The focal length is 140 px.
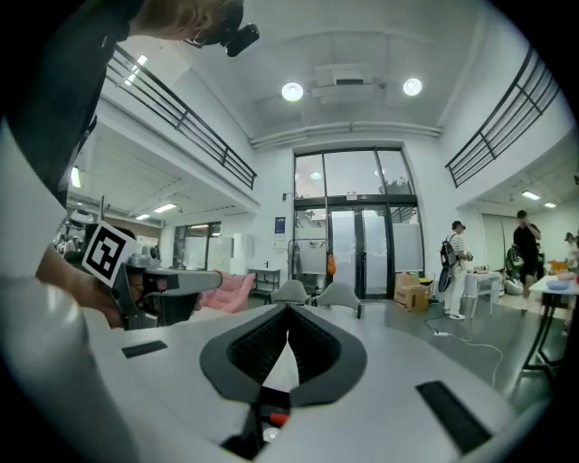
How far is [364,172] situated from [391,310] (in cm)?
367.2

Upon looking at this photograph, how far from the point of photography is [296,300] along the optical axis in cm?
163.8

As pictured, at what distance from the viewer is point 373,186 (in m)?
3.391

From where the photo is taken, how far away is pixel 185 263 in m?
4.551

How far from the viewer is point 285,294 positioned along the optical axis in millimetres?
1682

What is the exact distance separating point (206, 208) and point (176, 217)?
2148 mm

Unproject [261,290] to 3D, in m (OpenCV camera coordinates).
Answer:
(-0.763, 1.472, 3.461)

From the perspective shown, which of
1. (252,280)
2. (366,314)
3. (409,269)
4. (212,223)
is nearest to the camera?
(252,280)

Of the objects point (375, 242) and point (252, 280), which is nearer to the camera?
point (252, 280)

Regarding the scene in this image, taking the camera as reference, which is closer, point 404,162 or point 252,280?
point 252,280

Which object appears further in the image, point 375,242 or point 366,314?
point 375,242

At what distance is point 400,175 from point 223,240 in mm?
5505

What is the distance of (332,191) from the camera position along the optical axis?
144.87 inches

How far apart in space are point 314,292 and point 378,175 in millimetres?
3775

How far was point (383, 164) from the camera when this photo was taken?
3392mm

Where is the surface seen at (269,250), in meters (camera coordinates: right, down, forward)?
(-0.553, 0.389, 3.649)

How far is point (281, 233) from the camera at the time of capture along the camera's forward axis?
3622mm

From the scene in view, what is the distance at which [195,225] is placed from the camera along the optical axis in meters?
4.705

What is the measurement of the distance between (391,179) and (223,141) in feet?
15.114

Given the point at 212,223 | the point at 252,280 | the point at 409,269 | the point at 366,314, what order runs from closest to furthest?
the point at 252,280
the point at 366,314
the point at 409,269
the point at 212,223

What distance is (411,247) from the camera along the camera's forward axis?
2.913 meters

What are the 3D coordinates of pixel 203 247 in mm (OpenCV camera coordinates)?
(-3116, 418, 4433)

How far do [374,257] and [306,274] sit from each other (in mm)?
1837
